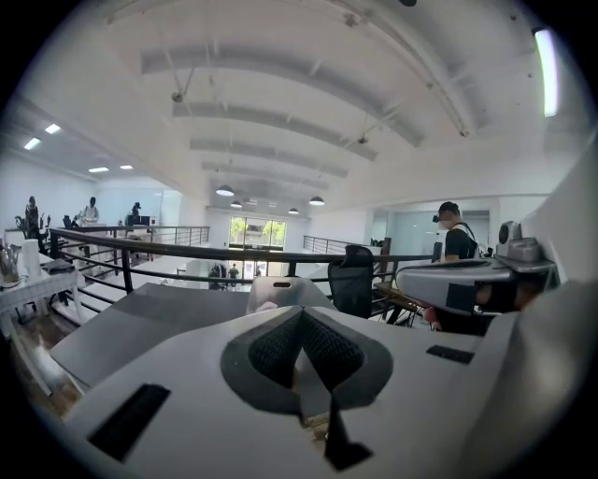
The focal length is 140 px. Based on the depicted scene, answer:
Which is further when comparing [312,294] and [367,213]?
[367,213]

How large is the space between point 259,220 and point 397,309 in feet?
22.173

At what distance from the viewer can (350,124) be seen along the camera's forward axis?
2684 millimetres

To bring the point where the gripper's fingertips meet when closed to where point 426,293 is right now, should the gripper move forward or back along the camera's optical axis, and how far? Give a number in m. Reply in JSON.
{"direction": "back", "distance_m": 0.019}

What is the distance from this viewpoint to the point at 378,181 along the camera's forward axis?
3920 millimetres

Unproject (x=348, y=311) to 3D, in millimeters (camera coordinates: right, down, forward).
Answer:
(358, 566, 985)

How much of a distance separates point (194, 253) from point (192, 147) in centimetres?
466.4

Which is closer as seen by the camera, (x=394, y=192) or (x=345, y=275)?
(x=345, y=275)

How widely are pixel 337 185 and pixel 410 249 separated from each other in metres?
3.870

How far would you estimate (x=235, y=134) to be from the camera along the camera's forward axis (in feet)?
10.751

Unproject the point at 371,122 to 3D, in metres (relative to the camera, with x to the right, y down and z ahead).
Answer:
(1.457, -2.405, 2.278)

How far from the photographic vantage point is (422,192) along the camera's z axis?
2.673m

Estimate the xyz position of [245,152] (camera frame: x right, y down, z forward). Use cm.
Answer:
(-180.2, -271.8, 397.4)

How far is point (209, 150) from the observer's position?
3.563 m

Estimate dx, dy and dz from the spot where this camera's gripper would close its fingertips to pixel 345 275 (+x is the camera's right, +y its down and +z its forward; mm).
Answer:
(324, 235, 915)

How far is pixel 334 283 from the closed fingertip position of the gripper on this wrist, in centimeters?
93.7

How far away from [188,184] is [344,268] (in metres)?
5.495

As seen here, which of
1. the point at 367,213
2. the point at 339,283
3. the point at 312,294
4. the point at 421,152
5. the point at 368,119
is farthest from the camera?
the point at 367,213

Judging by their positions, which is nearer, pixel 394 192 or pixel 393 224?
pixel 394 192

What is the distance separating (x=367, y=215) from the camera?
4.557 m

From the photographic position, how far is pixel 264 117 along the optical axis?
8.791ft

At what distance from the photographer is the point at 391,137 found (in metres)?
2.644

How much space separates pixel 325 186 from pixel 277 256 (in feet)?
19.421

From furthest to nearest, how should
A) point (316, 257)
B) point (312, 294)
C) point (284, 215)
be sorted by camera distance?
1. point (284, 215)
2. point (316, 257)
3. point (312, 294)

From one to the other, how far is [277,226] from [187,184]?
14.384ft

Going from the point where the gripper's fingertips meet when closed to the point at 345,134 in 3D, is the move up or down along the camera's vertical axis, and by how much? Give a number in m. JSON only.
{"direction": "up", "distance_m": 2.728}

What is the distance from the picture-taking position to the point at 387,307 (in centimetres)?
162.7
